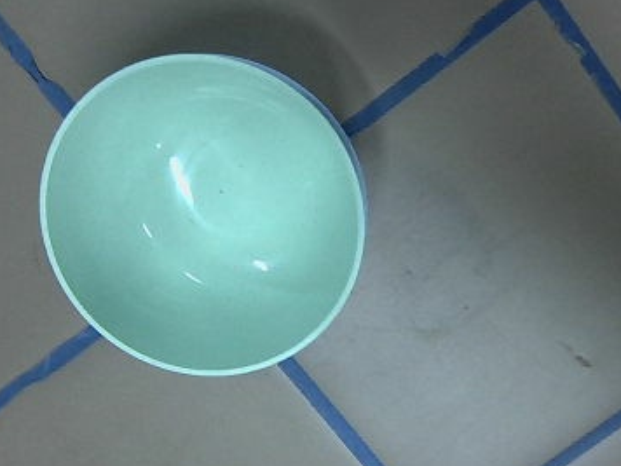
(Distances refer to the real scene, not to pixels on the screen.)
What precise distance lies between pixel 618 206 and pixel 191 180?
231 millimetres

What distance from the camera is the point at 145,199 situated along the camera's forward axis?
0.432m

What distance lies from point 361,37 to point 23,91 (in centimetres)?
17.9

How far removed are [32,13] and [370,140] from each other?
18.4 cm

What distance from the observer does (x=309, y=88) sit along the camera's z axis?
1.426 ft

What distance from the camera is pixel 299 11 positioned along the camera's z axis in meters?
0.423

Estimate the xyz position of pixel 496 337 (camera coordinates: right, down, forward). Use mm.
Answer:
(106, 60, 460)

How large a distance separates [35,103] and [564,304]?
307 mm

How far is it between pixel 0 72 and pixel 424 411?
29.4cm

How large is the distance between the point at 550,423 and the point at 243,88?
0.855ft

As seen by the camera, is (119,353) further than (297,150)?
Yes

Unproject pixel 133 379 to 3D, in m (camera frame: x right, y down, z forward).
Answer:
(-0.099, 0.083, 0.481)

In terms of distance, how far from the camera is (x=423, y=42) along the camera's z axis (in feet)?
1.381

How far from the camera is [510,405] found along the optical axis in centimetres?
46.9

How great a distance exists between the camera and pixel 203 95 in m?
0.407

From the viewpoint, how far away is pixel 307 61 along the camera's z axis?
0.430 metres

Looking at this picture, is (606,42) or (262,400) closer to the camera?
(606,42)

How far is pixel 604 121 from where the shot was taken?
1.387 ft

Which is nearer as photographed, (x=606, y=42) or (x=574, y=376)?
(x=606, y=42)

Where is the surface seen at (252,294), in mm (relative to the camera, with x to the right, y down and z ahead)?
(-30, 32, 435)

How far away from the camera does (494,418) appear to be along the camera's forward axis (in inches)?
18.54
